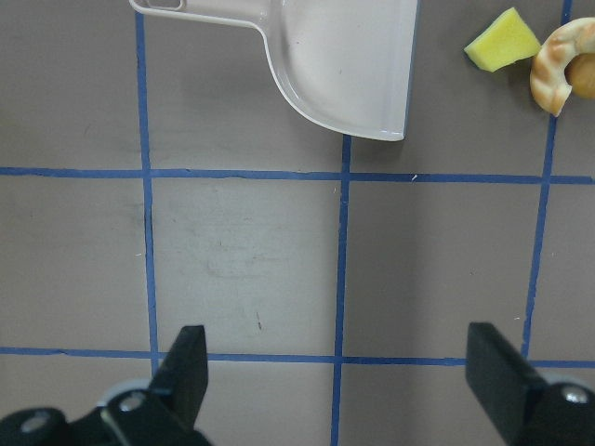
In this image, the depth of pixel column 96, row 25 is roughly 20 in.
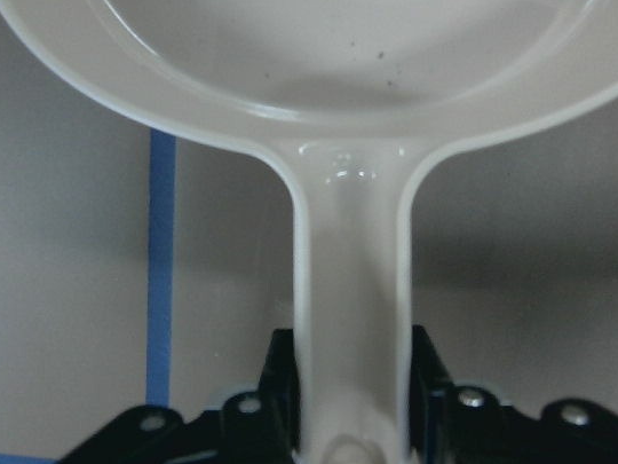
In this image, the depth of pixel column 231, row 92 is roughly 7 in.
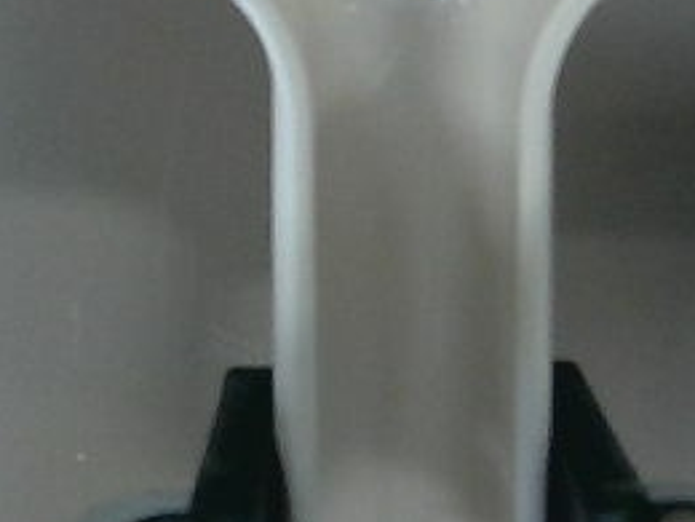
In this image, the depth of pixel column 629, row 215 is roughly 9 in.
